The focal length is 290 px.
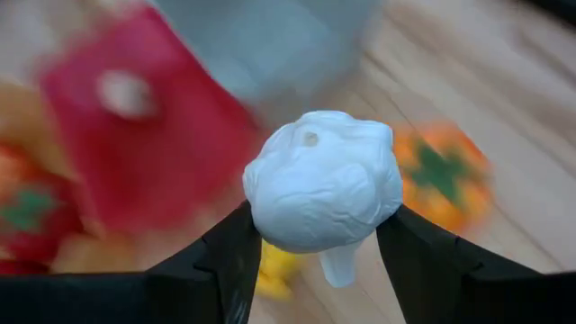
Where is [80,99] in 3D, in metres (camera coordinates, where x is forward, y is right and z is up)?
(0.287, -0.209, 0.064)

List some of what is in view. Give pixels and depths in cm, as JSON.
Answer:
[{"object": "white garlic bulb", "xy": [321, 180], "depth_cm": 8.4}]

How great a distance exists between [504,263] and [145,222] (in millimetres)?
211

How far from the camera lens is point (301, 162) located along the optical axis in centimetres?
8.9

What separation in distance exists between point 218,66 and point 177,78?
4.6 cm

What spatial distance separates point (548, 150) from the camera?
0.745 ft

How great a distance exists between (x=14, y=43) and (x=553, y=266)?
2.047 ft

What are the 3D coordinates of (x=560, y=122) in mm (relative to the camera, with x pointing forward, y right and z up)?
(233, 216, 33)

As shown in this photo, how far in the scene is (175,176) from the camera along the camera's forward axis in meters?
0.273

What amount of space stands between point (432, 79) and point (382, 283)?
0.183 meters

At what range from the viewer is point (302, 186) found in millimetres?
83

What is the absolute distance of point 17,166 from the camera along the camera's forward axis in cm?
24.8

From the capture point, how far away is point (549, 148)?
227 mm

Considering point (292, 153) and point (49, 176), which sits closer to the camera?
point (292, 153)

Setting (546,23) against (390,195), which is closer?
(390,195)

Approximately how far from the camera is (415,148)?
7.33 inches

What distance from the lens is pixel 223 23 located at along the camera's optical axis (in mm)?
330

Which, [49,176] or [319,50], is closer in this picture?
[49,176]
